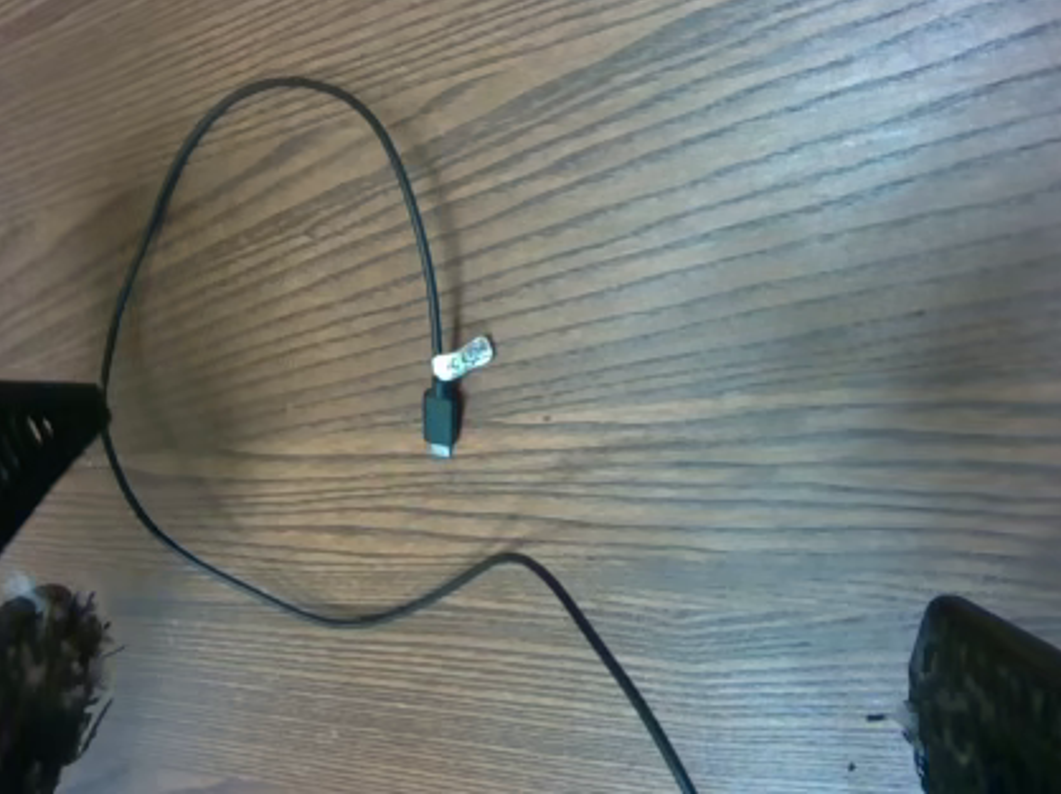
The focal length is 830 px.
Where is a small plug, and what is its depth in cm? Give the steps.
Location: (440, 402)
Edges: (442, 381), (442, 457)
Size in the image = 457 - 381 = 76 px
True size ~ 2.9 cm
Depth = focal length * true size / size in the image = 830 * 2.9 / 76 = 31.7 cm
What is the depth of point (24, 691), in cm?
7.9
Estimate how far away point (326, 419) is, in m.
0.34
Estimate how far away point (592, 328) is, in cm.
28.1
